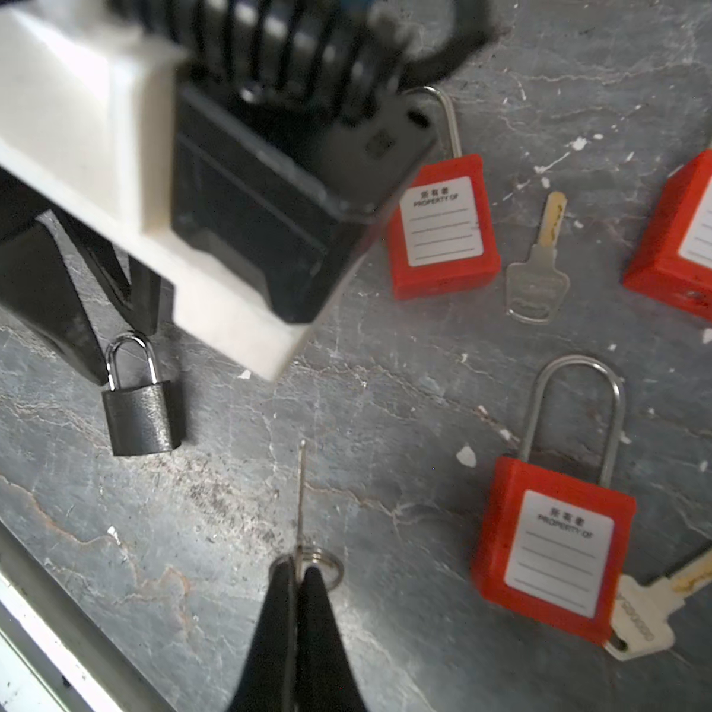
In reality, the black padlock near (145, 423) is 1.2 inches wide.
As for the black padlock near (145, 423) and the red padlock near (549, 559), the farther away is the black padlock.
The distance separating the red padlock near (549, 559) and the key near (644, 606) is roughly 1.8 inches.
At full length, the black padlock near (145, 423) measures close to 2.2 inches.
